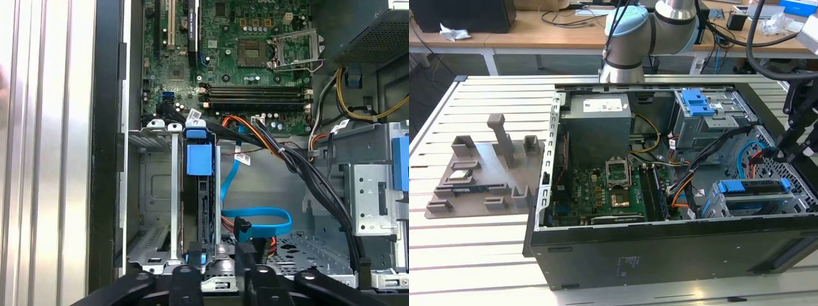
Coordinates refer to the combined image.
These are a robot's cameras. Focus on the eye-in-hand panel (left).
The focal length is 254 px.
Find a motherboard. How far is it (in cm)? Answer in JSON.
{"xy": [255, 64], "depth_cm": 36.6}
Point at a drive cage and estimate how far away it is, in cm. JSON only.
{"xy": [175, 197], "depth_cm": 21.8}
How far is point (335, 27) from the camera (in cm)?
31.7
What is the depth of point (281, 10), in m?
0.374
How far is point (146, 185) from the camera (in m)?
0.367
